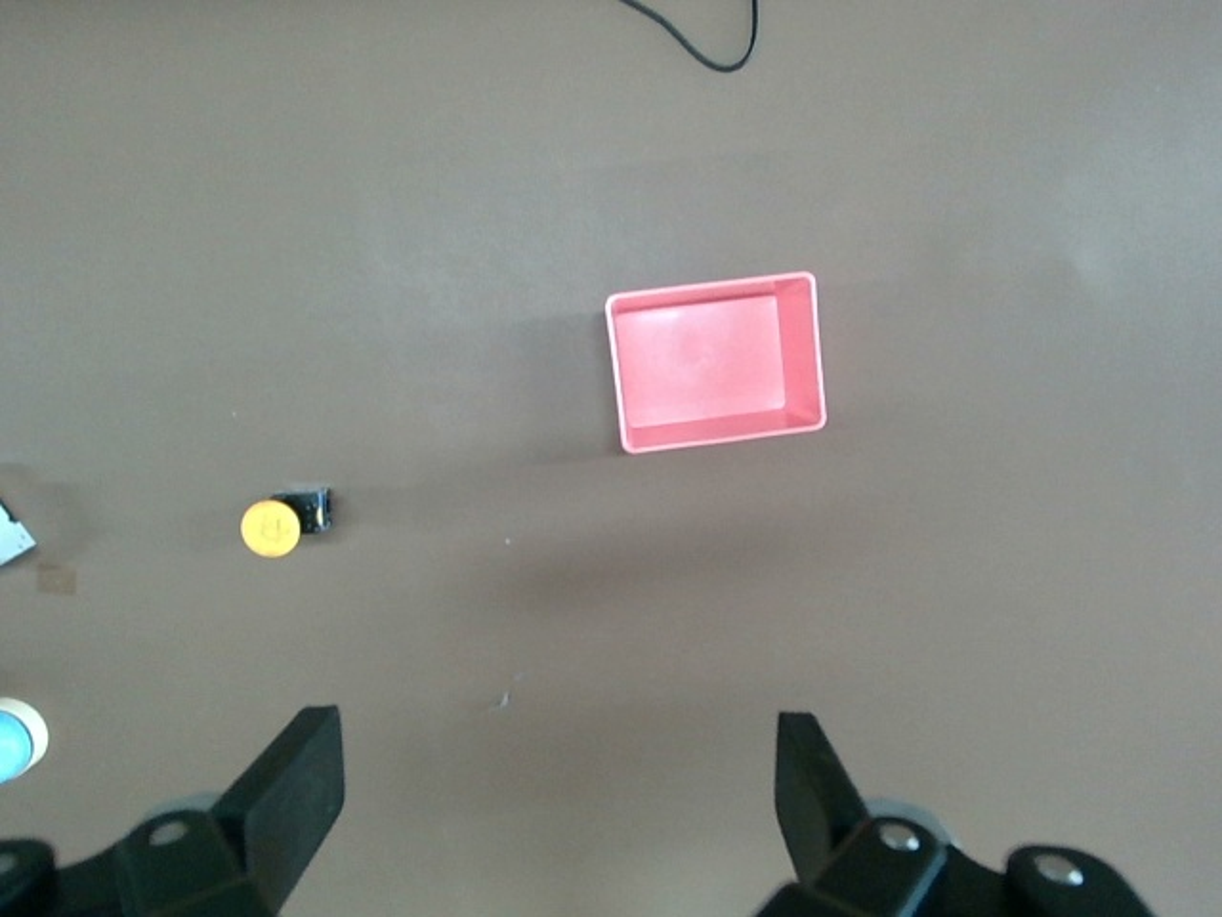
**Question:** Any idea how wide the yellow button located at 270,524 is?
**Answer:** 3.9 centimetres

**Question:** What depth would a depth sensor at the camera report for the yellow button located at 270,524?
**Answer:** 49.4 centimetres

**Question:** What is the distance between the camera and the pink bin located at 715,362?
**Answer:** 57.5 centimetres

